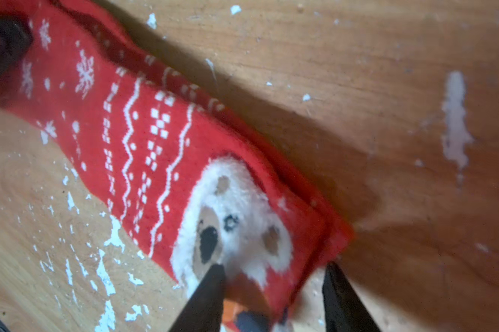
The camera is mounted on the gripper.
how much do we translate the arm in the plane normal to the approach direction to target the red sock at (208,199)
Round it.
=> left 3 centimeters / up 2 centimeters
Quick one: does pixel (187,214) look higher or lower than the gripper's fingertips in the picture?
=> higher
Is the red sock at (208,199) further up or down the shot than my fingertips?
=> up
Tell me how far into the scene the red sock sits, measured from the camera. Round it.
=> 10 centimeters
